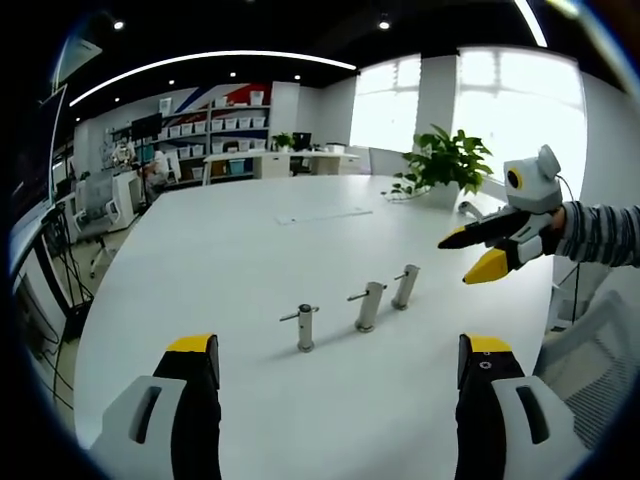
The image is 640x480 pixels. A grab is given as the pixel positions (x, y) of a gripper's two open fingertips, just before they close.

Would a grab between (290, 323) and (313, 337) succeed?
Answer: Yes

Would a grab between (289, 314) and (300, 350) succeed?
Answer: Yes

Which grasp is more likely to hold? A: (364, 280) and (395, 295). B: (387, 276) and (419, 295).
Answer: B

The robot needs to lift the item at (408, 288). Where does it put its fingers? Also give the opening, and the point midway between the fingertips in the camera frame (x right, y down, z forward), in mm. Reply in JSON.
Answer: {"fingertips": [[393, 276], [416, 293]], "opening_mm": 44, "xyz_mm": [100, 55, 277]}

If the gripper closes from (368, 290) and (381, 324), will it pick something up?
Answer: Yes

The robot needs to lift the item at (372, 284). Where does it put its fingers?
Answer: [[334, 310], [393, 305]]

